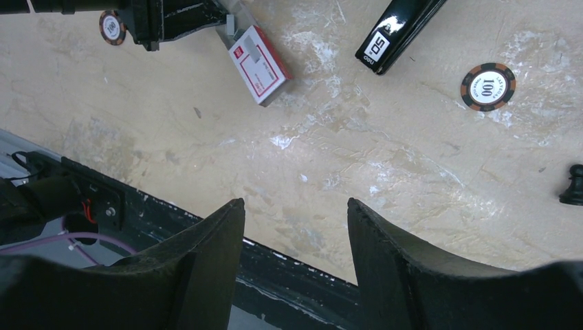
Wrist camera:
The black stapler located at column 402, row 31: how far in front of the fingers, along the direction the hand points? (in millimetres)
145 millimetres more.

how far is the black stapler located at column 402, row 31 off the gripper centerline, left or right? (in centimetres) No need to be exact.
Maybe 8 centimetres right.

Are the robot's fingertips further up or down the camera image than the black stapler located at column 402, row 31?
In the camera image, the robot's fingertips appear further down.

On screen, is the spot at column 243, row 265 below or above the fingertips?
In the frame, the spot at column 243, row 265 is below the fingertips.

